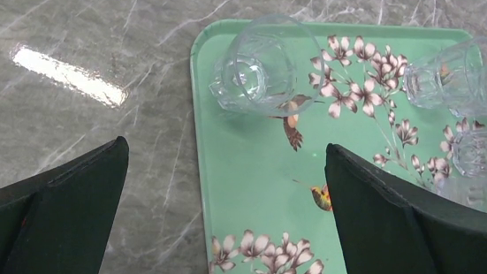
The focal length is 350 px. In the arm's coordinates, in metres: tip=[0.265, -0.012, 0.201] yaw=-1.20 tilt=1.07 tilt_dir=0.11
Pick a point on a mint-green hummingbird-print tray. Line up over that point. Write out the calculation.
Mint-green hummingbird-print tray: at (274, 254)
Where the gripper would land: (145, 151)
Gap right in the picture ≈ 0.136 m
Gap up in the picture ≈ -0.105 m
Picture right, in the arm's axes = (cos(yaw), sin(yaw)) = (cos(-1.20), sin(-1.20)) = (0.362, -0.932)
Picture up, in the arm's axes = (-sin(yaw), cos(yaw)) = (0.932, 0.362)
Move = gap right * picture right + gap up * picture up = 0.136 * (0.362, -0.932) + (-0.105) * (0.932, 0.362) = (-0.049, -0.165) m
New position = tip + move = (0.265, -0.012) + (-0.049, -0.165) = (0.216, -0.177) m
Distance to move = sqrt((-0.049)^2 + (-0.165)^2) = 0.172 m
Lined up before moving (within 0.02 m)? 0.172 >= 0.02, so no
